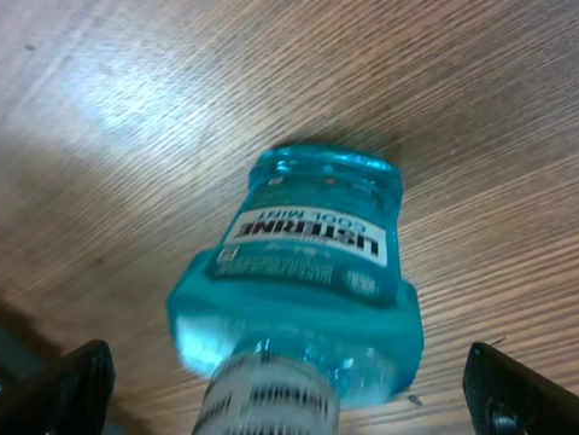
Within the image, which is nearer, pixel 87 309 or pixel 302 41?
pixel 302 41

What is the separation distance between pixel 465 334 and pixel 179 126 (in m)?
0.22

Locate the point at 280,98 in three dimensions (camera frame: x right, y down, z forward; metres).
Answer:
(-0.005, -0.063, 0.206)

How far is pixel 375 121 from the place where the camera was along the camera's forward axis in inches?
7.97

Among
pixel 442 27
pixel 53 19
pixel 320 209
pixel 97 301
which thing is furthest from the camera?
pixel 97 301

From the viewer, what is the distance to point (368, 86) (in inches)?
7.67

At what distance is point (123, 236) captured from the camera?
27.1cm

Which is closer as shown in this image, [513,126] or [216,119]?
[513,126]

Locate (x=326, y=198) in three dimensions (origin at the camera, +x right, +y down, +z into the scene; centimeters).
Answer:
(1.4, -0.7, 15.0)

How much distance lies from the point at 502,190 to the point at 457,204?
2.3cm

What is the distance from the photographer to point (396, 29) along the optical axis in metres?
0.18

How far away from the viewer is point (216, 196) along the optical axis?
24.2 centimetres

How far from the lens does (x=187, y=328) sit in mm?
109

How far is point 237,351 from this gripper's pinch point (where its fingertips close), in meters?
0.01

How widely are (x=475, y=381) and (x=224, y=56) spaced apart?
180 mm

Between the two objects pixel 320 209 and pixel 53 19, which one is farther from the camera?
pixel 53 19

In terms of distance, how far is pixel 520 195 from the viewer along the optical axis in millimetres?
207

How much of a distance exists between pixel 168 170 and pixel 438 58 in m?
0.16

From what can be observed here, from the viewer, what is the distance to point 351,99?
199 millimetres

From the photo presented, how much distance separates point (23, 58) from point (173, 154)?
3.89 inches

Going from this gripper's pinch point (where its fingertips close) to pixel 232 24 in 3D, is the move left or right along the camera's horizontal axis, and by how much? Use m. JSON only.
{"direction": "left", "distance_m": 0.028}

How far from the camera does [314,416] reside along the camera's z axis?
0.268 ft

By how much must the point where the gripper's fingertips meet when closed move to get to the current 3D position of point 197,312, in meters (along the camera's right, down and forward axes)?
(-0.025, -0.009, 0.013)

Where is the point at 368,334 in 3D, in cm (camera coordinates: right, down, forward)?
(2.0, 3.0, 9.9)

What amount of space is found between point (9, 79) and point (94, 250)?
12.2 centimetres

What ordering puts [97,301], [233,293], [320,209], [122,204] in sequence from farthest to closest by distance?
[97,301] > [122,204] > [320,209] > [233,293]

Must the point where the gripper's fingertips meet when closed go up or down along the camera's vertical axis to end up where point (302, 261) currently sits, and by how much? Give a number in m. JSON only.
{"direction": "up", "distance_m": 0.022}
